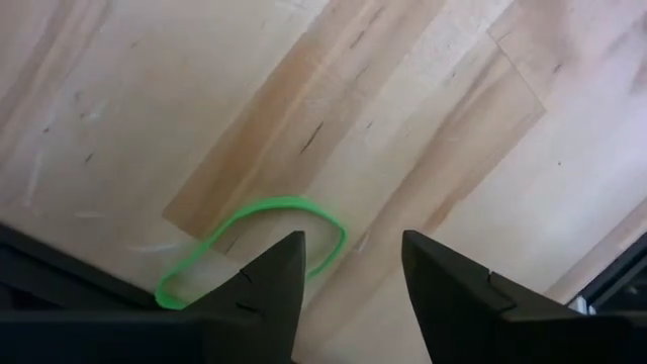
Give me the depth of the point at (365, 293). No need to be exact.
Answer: 132mm.
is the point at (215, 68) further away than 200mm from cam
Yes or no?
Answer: No.
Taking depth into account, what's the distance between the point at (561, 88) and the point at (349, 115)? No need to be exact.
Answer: 82mm.
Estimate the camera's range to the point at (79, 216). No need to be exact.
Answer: 98mm.
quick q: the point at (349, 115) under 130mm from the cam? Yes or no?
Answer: Yes.
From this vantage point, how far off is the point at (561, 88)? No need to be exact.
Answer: 120mm.
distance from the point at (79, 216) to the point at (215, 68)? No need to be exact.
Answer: 61mm.
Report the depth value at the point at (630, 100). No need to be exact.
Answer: 130mm.
